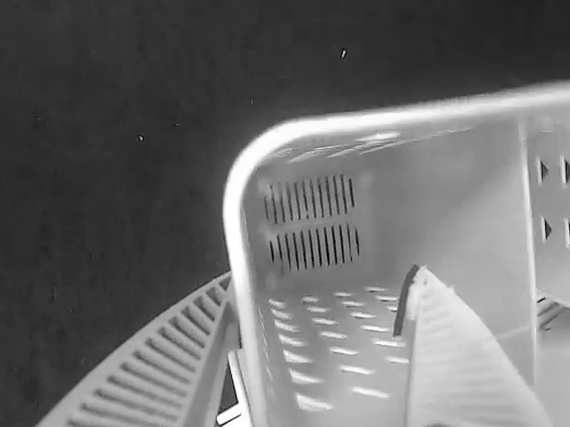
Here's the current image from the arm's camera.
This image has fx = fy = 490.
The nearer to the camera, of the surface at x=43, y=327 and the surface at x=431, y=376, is the surface at x=431, y=376.
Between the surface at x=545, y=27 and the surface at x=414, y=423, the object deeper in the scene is the surface at x=545, y=27.
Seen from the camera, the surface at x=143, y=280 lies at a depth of 25.7 cm.
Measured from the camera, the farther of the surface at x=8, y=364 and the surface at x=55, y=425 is the surface at x=8, y=364.
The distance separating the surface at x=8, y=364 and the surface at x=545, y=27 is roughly 32.8 cm.
